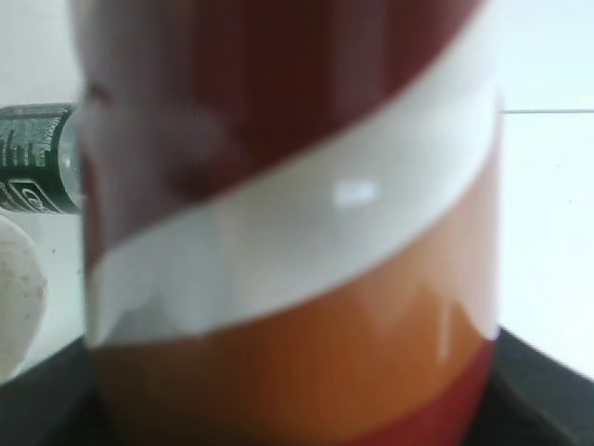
> What margin of depth does the spot at (565, 178) have over the spot at (23, 60)? (in cm) Digits only.
9.4
> Which one is more distant from the lens: the spot at (522, 43) or the spot at (60, 376)?
spot at (522, 43)
> depth of the spot at (554, 238)
(in cm) Digits only.
36.8
